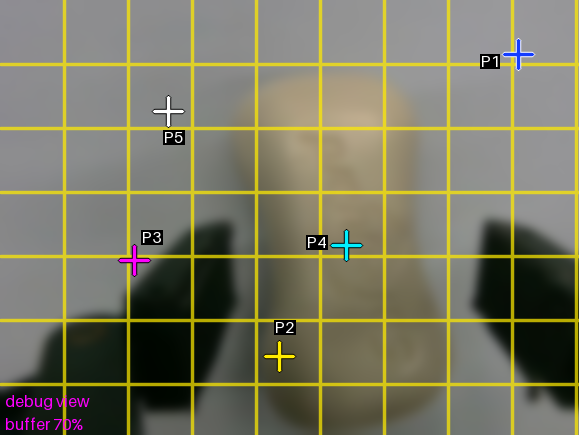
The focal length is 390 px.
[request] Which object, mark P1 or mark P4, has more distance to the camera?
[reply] Mark P1
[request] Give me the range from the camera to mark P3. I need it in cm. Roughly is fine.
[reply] 13 centimetres
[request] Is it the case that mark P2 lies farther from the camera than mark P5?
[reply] No
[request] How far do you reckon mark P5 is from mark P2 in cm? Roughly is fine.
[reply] 8 centimetres
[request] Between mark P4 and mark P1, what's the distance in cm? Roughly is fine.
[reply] 11 centimetres
